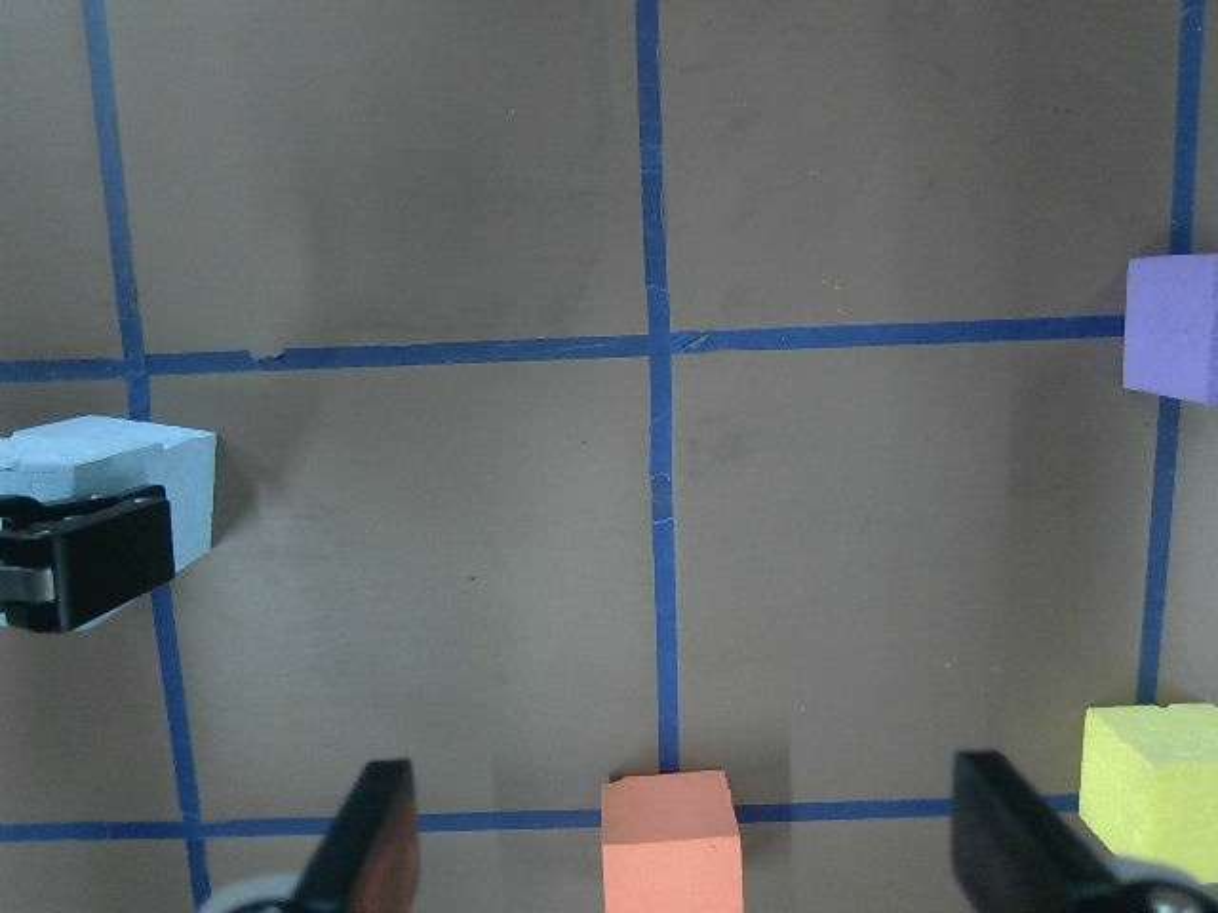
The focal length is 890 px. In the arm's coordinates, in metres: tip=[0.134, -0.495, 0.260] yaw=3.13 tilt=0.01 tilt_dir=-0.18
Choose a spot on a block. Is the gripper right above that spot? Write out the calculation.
Block: at (670, 832)
Where the gripper would land: (645, 517)
Error right in the image ≈ 0.008 m
Error up in the image ≈ -0.132 m
Image right, in the arm's axes = (cos(yaw), sin(yaw)) = (cos(3.13), sin(3.13)) = (-1.000, 0.012)
Image up, in the arm's axes = (-sin(yaw), cos(yaw)) = (-0.012, -1.000)
Move = error right · image right + error up · image up = 0.008 · (-1.000, 0.012) + (-0.132) · (-0.012, -1.000) = (-0.006, 0.132) m
Target = tip + move = (0.134, -0.495) + (-0.006, 0.132) = (0.128, -0.363) m
Distance to move = √((-0.006)² + 0.132²) = 0.132 m
Lined up (within 0.02 m)? 0.132 ≥ 0.02, so no
